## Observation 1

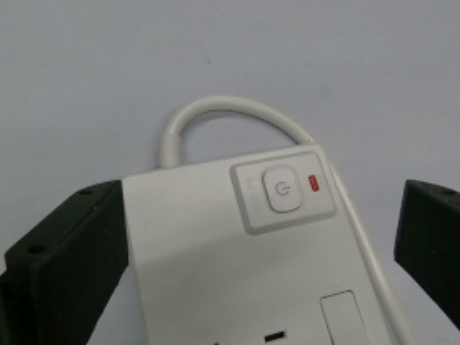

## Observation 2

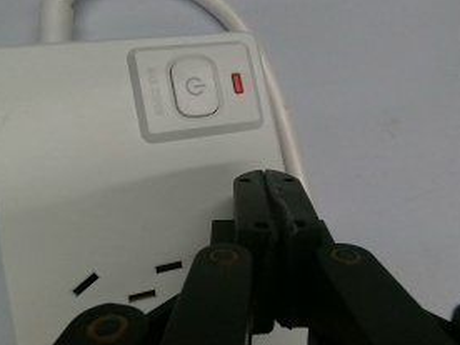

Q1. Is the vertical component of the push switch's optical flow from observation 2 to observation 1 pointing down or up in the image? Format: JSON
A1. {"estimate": "down"}

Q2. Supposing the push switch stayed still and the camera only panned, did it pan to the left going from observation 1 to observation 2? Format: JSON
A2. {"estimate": "no"}

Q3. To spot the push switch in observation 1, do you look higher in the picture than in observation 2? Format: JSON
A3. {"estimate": "no"}

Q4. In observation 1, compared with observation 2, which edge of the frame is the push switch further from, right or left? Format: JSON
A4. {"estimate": "left"}

